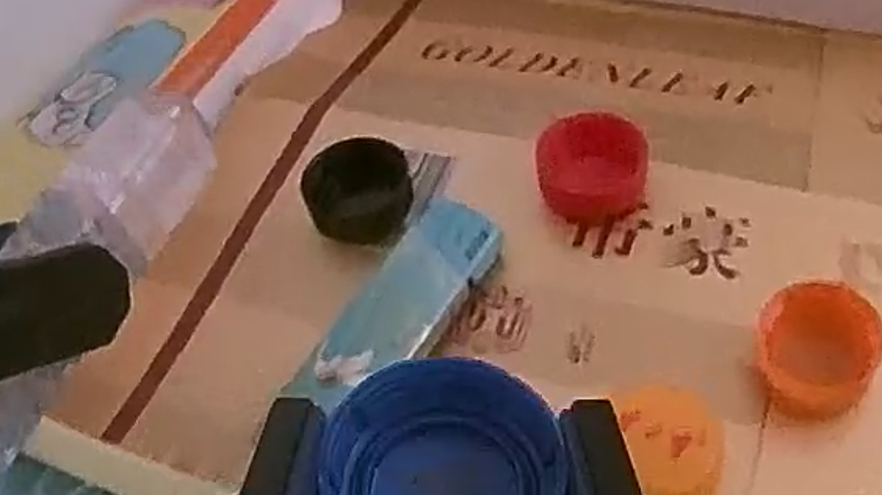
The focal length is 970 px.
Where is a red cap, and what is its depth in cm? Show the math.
Pixel: (591, 160)
Opposite edges: (536, 167), (646, 167)
Size in the image = 646 - 536 = 110 px
Physical size ≈ 3.0 cm
Distance = focal length · physical size / size in the image = 970 · 3.0 / 110 = 26.5 cm
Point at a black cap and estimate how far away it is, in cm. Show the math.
Pixel: (356, 187)
Opposite edges: (300, 193), (415, 193)
Size in the image = 415 - 300 = 115 px
Physical size ≈ 3.2 cm
Distance = focal length · physical size / size in the image = 970 · 3.2 / 115 = 27.0 cm
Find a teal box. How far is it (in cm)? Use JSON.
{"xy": [423, 287], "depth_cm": 23.2}
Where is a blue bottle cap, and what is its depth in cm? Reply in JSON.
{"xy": [442, 470], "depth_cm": 11.1}
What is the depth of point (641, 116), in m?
0.285
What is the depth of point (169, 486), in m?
0.186
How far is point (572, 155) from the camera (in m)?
0.262
